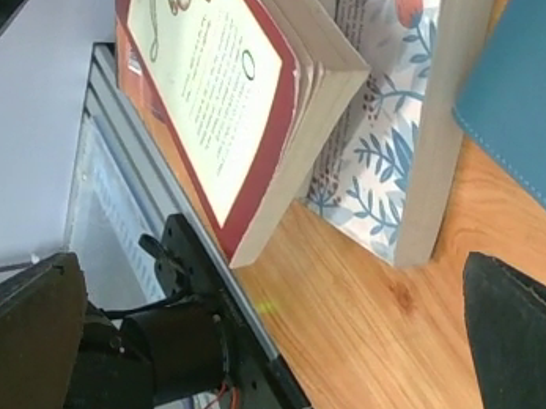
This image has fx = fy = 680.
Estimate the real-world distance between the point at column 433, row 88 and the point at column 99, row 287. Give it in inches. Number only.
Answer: 20
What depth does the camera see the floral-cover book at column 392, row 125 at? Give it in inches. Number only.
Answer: 11
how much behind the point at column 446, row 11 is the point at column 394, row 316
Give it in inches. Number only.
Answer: 3
